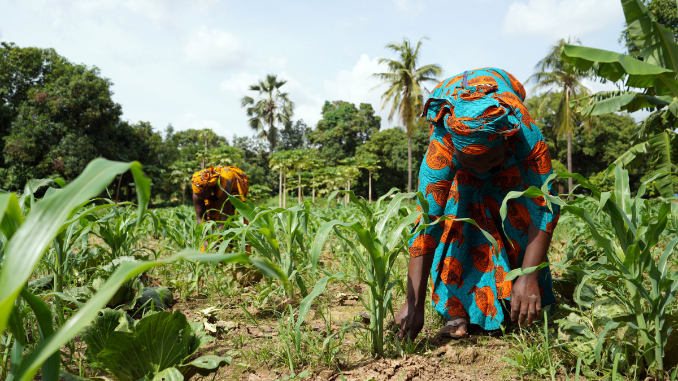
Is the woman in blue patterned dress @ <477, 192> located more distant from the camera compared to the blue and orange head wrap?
Yes.

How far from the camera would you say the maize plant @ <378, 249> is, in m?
1.49

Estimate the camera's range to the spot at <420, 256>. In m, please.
1.68

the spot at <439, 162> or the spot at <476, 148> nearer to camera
spot at <476, 148>

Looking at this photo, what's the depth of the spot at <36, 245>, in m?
0.73

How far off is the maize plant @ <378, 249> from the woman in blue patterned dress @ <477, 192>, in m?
0.59

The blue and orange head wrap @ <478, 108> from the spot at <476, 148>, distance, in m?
0.13

